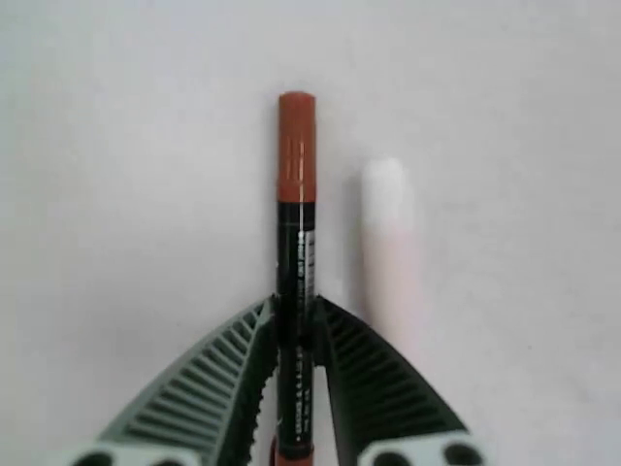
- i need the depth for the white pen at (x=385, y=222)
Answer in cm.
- ~13.1 centimeters
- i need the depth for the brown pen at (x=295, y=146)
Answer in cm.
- ~12.4 centimeters
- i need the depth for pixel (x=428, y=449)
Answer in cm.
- ~7.6 centimeters
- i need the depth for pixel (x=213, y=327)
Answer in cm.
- ~14.7 centimeters
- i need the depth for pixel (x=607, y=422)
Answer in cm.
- ~14.6 centimeters
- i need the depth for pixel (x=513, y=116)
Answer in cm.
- ~12.1 centimeters
